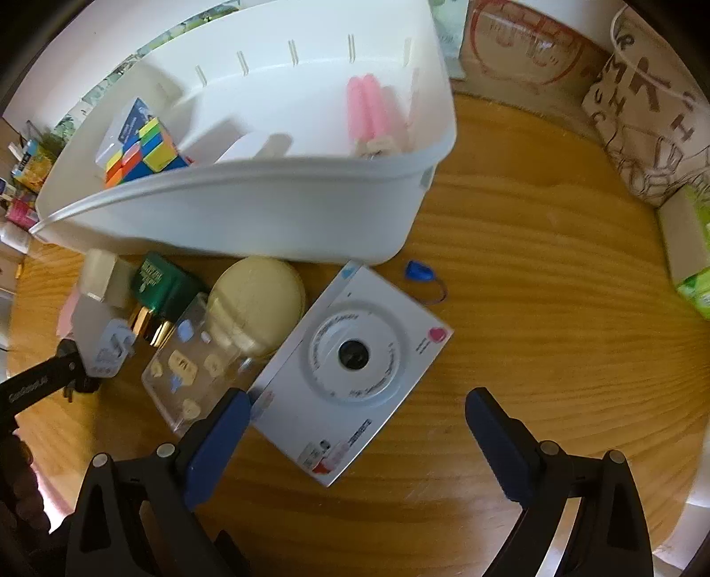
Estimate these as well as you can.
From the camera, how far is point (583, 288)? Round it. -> 5 in.
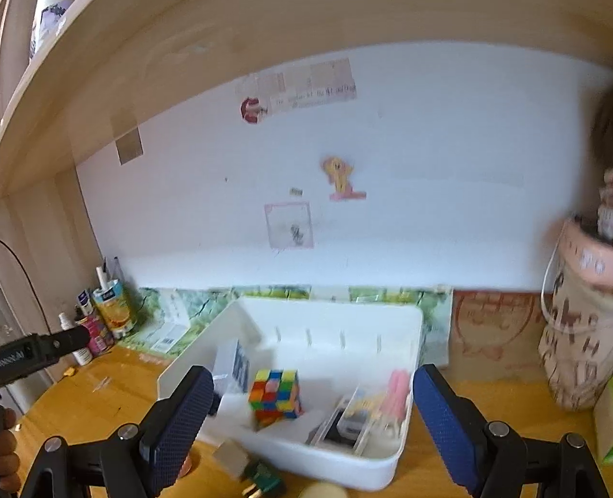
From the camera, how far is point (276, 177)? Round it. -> 16 in.
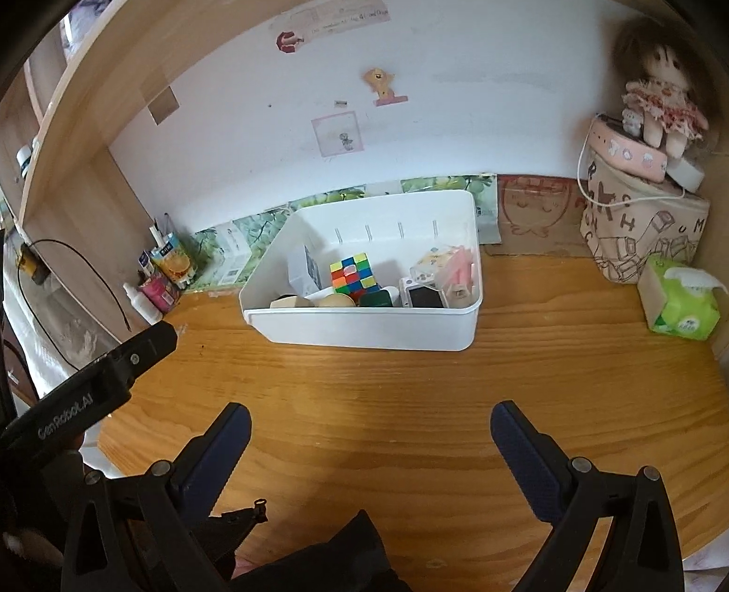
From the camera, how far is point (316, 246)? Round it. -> 22 in.
